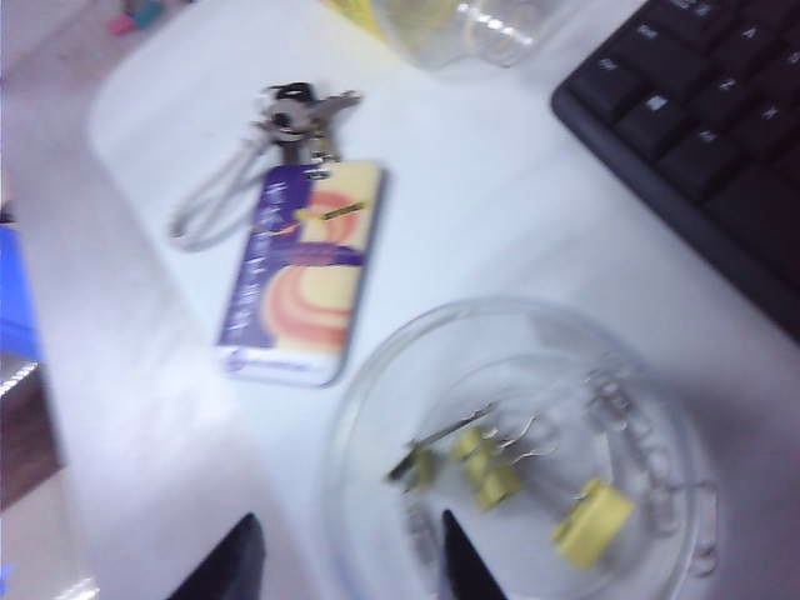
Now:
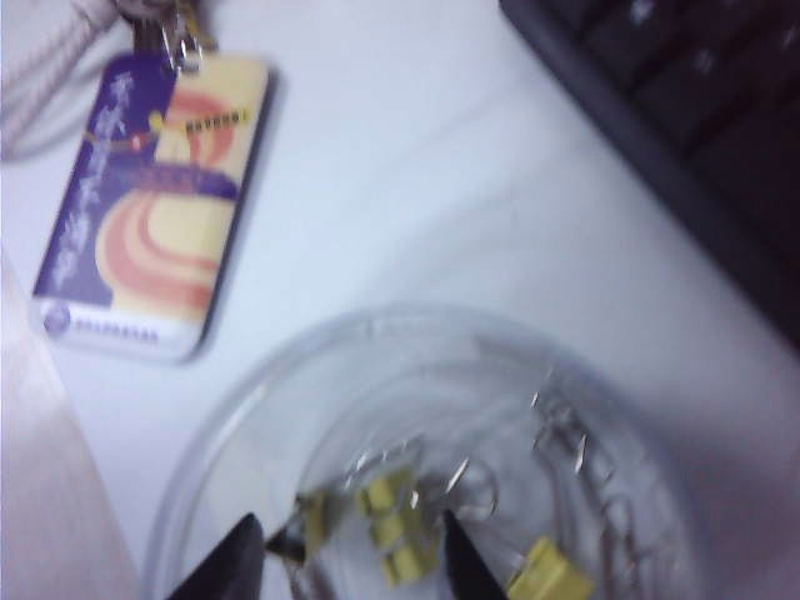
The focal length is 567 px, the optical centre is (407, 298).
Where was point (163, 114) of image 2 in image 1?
[305, 209]
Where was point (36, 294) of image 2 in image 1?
[220, 344]
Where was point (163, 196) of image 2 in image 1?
[309, 266]
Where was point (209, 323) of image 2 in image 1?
[346, 355]
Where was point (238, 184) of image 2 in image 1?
[362, 254]
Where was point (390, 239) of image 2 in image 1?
[477, 285]
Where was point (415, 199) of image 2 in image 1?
[494, 254]
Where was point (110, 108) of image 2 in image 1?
[271, 208]
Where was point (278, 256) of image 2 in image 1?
[393, 304]
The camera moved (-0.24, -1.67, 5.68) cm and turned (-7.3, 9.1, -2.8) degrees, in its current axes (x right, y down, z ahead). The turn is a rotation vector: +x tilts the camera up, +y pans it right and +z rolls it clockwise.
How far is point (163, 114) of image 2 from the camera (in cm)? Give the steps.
Match in image 1: (305, 209)
Lens distortion: small
Corrected for the turn = (305, 209) rotated by (7.3, -9.1, 2.8) degrees = (210, 120)
Parallax in x = 210 − 163 = 47 px
Pixels from centre = 210 − 407 = -197 px
Depth = (focal length × move right − pixels from centre × move ahead) / parallax = (567 × (-0.24) − (-197) × 5.68) / 47 = (-136.08 − (-1118.96)) / 47 = 982.88 / 47 = 20.9 cm
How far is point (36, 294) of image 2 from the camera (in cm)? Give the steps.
Match in image 1: (220, 344)
Lens distortion: small
Corrected for the turn = (220, 344) rotated by (7.3, -9.1, 2.8) degrees = (114, 260)
Parallax in x = 114 − 36 = 78 px
Pixels from centre = 114 − 407 = -293 px
Depth = (focal length × move right − pixels from centre × move ahead) / parallax = (567 × (-0.24) − (-293) × 5.68) / 78 = (-136.08 − (-1664.24)) / 78 = 1528.16 / 78 = 19.6 cm
